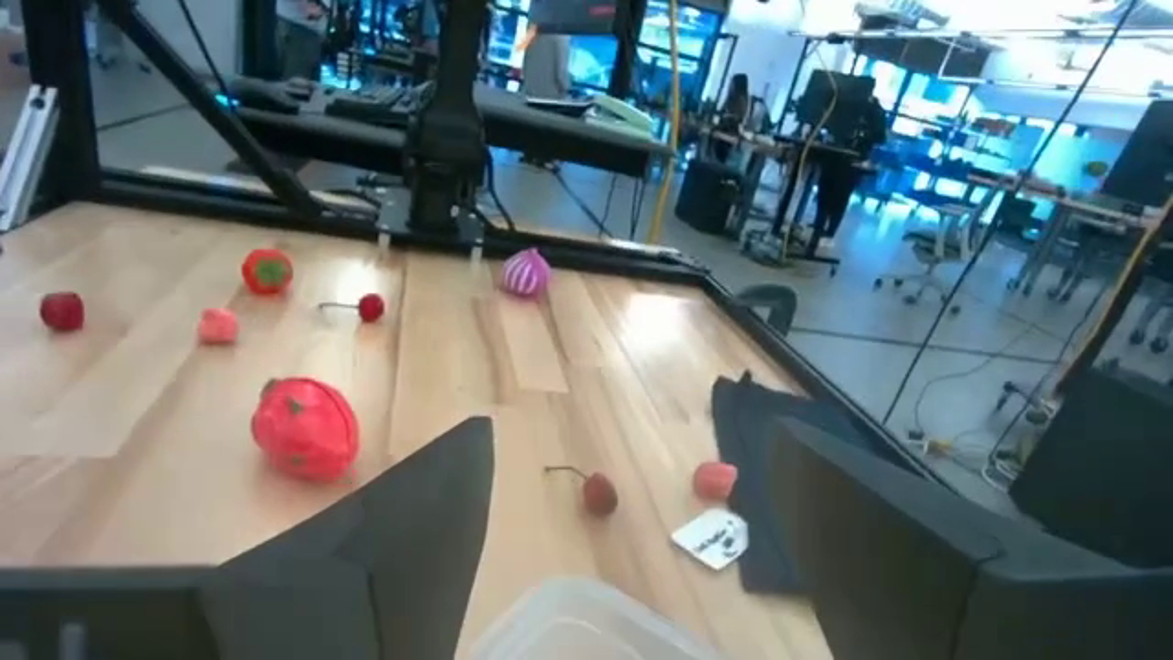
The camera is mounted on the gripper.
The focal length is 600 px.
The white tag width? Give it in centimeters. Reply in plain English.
It's about 3 cm across.
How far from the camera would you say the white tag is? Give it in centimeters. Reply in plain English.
It's roughly 35 cm from the lens.
